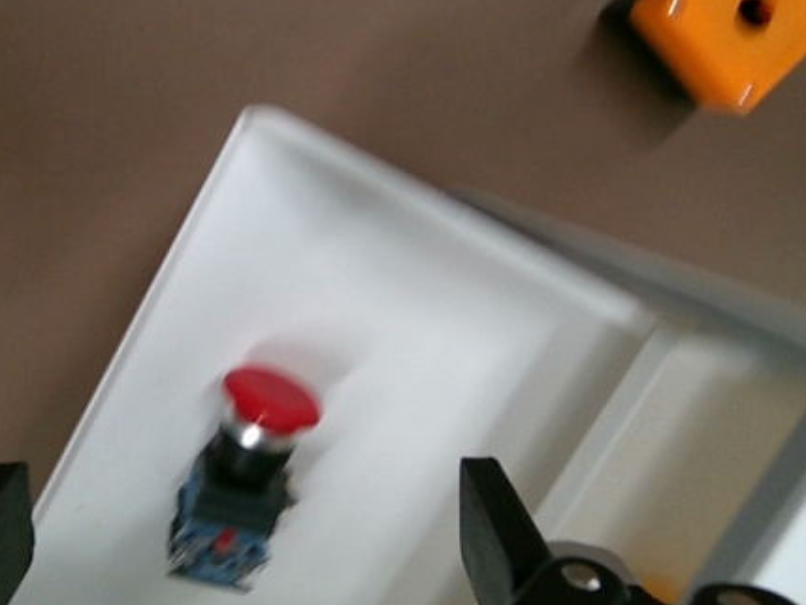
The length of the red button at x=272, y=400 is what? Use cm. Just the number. 3.8
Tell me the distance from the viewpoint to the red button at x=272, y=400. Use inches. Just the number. 10.6
